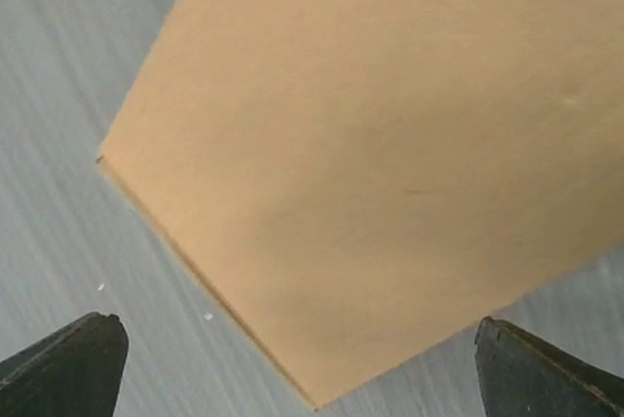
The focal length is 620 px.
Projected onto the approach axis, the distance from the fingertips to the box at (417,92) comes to 47 millimeters.
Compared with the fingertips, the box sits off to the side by 30 millimeters to the right.
